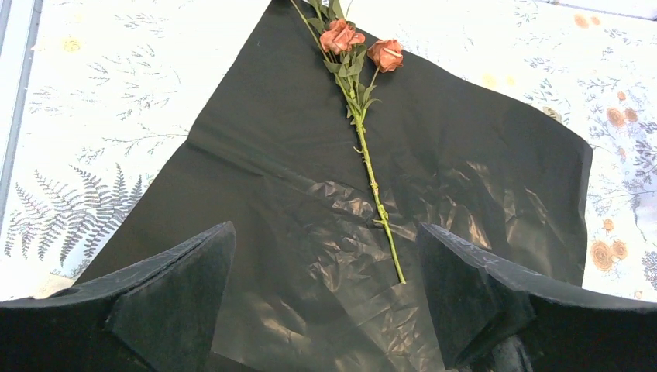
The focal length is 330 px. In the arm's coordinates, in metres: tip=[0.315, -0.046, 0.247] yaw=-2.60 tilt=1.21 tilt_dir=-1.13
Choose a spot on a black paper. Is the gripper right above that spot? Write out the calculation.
Black paper: pixel (482, 166)
Going straight down, the gripper lands at: (273, 272)
Error right in the picture ≈ 0.280 m
Error up in the picture ≈ 0.150 m
Picture right, in the arm's axes = (cos(yaw), sin(yaw)) = (cos(-2.60), sin(-2.60)) = (-0.857, -0.516)
Picture up, in the arm's axes = (-sin(yaw), cos(yaw)) = (0.516, -0.857)
Move = error right · picture right + error up · picture up = 0.280 · (-0.857, -0.516) + 0.150 · (0.516, -0.857) = (-0.163, -0.273) m
Target = tip + move = (0.315, -0.046) + (-0.163, -0.273) = (0.152, -0.319) m
Length of the move = √((-0.163)² + (-0.273)²) = 0.318 m
Lined up (within 0.02 m)? 0.318 ≥ 0.02, so no
